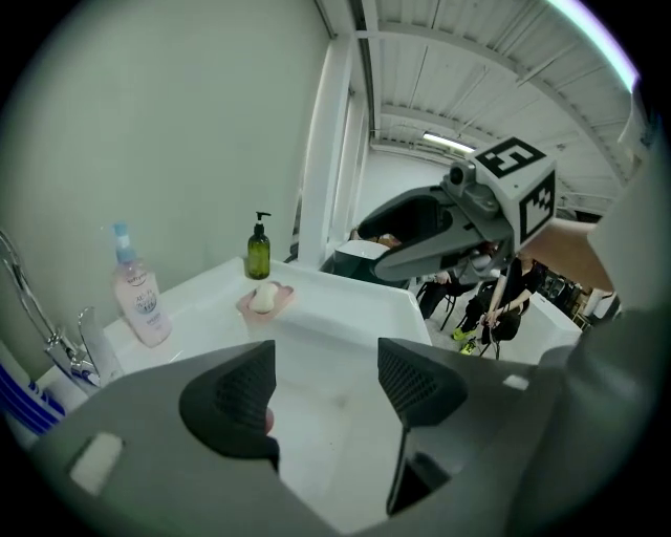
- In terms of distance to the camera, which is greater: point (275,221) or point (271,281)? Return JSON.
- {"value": "point (275,221)"}
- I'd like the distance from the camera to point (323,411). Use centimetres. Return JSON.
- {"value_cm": 23.6}
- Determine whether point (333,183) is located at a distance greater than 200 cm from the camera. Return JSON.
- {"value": false}
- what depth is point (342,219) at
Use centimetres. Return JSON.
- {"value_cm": 217.0}
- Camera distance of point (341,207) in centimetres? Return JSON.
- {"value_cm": 210.5}
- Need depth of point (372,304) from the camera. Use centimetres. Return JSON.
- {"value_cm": 37.7}
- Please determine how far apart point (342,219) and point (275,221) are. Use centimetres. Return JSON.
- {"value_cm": 138.7}
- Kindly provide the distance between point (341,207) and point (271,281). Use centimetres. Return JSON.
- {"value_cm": 193.5}
